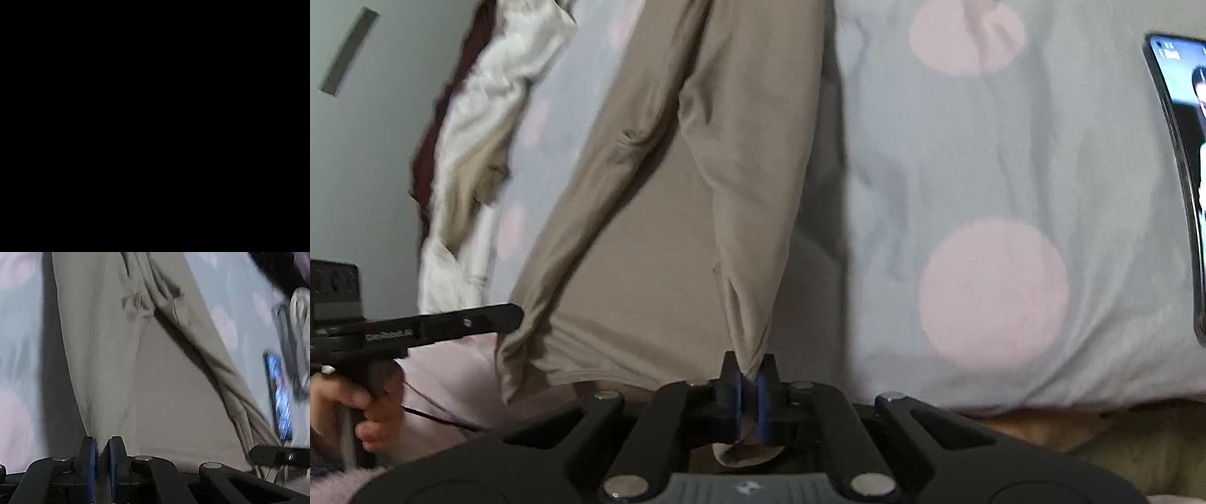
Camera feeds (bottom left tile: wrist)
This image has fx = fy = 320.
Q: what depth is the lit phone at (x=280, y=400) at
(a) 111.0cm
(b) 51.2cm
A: (b)
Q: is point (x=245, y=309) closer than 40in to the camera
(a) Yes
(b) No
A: (a)
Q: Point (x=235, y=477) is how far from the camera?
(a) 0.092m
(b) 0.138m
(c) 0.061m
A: (a)
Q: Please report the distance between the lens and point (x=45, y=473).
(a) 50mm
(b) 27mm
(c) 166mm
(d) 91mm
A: (d)
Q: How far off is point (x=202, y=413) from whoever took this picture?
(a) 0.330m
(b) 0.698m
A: (a)
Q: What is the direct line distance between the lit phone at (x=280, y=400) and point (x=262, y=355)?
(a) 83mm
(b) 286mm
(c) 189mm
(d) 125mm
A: (a)
